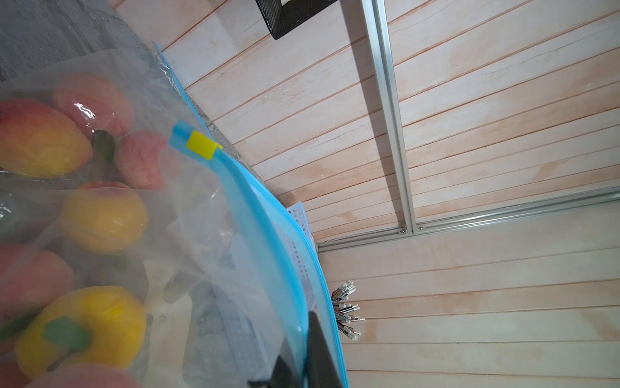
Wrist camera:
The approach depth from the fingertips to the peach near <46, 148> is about 0.139 m.
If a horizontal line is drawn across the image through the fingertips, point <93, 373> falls below it.
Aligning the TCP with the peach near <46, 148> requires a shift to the left.
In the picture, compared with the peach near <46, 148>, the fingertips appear lower.
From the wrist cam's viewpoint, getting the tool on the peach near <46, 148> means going up.
